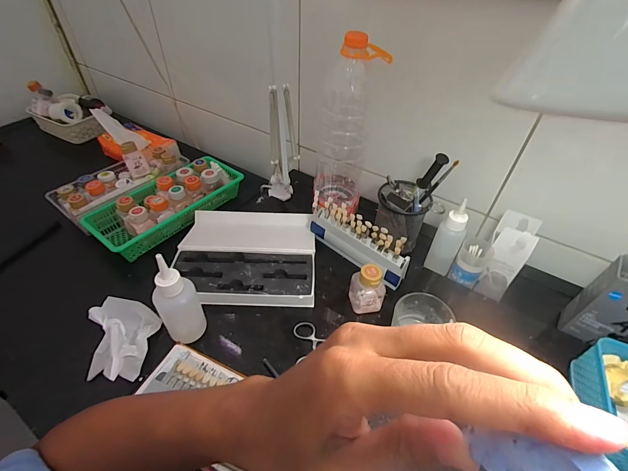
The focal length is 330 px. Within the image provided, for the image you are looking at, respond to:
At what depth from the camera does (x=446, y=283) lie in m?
0.573

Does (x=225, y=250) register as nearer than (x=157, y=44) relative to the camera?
Yes

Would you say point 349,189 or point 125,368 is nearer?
point 125,368

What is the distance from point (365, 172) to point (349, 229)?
0.403 ft

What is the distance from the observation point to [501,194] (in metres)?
0.541

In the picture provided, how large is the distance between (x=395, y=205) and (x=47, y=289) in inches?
28.42

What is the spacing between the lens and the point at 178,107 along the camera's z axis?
2.823 feet

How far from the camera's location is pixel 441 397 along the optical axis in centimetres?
10.6

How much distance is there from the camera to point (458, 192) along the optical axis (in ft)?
1.975

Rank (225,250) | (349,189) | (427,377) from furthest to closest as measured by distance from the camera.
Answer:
(349,189)
(225,250)
(427,377)

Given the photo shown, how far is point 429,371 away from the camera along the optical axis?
0.369 ft

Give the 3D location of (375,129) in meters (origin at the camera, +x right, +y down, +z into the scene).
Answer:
(0.103, -0.177, 0.546)

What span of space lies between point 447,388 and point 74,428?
0.938 feet

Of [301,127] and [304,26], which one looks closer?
[304,26]

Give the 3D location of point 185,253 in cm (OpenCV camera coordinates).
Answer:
(-20.2, 2.8, 51.8)

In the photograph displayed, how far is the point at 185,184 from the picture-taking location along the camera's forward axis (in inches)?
26.09

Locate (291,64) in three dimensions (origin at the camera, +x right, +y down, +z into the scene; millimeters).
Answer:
(-41, -311, 597)

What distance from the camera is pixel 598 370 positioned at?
1.197 feet

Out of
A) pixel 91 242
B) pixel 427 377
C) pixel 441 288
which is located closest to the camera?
pixel 427 377

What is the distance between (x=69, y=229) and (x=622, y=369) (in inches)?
37.07

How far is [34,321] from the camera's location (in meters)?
0.689

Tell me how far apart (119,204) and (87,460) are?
47.3cm

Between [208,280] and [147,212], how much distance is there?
0.243 meters
